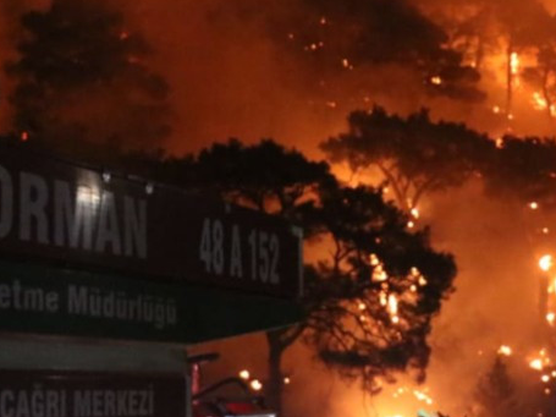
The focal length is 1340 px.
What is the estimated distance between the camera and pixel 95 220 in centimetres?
529

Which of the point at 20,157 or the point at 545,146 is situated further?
the point at 545,146

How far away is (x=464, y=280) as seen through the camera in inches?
1896

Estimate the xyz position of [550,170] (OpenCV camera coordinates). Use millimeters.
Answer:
(8169, -1136, 40092)

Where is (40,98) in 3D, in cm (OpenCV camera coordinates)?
(-684, -318, 3881)

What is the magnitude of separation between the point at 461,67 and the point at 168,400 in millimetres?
41802

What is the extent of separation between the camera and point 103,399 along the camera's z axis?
5377 millimetres

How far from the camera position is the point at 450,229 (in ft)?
152

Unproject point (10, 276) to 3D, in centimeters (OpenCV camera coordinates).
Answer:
(-94, 24, 474)

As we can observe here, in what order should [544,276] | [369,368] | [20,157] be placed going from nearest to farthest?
[20,157], [369,368], [544,276]

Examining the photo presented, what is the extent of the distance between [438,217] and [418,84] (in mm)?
4821

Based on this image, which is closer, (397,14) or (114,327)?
(114,327)

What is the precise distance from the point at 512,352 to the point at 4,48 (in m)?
20.9

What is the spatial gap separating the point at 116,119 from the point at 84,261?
122 ft

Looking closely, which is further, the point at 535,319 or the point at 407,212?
the point at 535,319

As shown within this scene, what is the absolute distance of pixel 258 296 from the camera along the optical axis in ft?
22.1

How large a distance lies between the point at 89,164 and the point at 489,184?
117 feet

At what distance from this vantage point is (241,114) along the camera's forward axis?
48768 mm

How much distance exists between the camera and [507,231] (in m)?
47.9

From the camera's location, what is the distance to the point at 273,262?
6908mm

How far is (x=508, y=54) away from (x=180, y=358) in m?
49.8

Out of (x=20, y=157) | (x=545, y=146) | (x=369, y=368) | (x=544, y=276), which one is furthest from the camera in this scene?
(x=544, y=276)

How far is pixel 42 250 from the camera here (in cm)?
490
